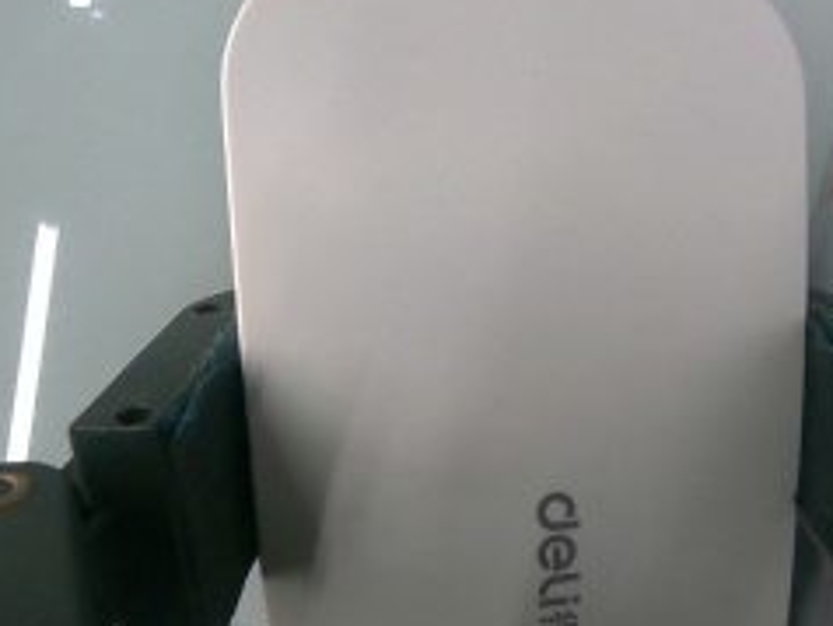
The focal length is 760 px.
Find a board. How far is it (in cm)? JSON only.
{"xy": [519, 131], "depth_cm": 8.5}
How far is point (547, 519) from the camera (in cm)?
9.4
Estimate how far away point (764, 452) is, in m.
0.094
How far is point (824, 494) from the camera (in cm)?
9.1
